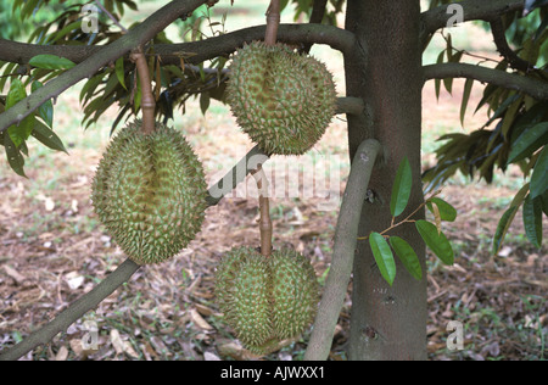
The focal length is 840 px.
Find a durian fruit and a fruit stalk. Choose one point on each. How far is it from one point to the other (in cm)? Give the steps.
Durian fruit: at (150, 193), depth ≈ 142.7 cm
Fruit stalk: at (263, 211), depth ≈ 165.0 cm
Difference in the image plane ≈ 19.2 cm
Depth difference = 165.0 - 142.7 = 22.3 cm
Total distance = sqrt(difference in the image plane^2 + depth difference^2) = sqrt(19.2^2 + 22.3^2) = 29.4 cm
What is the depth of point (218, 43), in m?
1.638
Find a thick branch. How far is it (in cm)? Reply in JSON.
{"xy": [344, 251], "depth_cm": 139.9}
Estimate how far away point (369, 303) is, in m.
1.878
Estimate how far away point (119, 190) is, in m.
1.427
